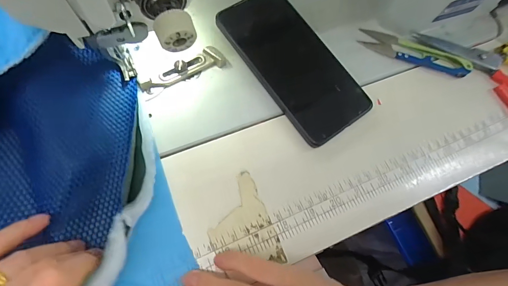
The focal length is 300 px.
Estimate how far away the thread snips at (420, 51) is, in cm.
32.0
